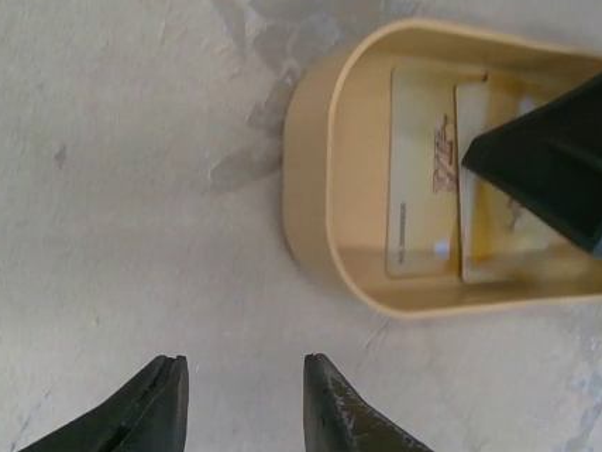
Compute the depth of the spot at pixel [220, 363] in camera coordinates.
Around 22.8 cm.
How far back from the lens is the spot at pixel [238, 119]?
Around 22.7 cm.
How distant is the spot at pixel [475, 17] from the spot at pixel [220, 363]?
Around 18.6 cm.
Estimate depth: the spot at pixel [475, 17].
Around 27.6 cm.
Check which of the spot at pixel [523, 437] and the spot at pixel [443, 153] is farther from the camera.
The spot at pixel [523, 437].
